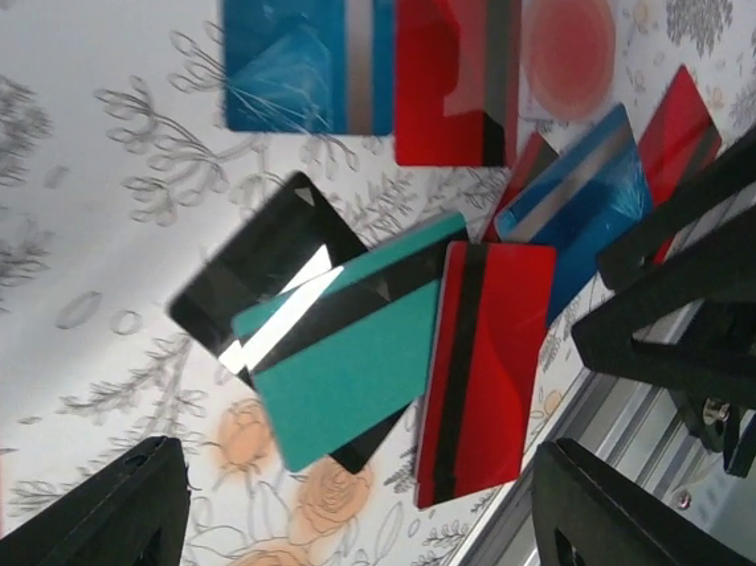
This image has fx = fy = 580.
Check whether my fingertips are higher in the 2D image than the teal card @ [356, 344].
no

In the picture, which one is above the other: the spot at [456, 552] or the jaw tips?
the jaw tips

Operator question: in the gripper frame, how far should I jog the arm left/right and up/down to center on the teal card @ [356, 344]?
left: 1 mm and down: 27 mm

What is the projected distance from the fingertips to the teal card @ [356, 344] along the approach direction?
79 mm

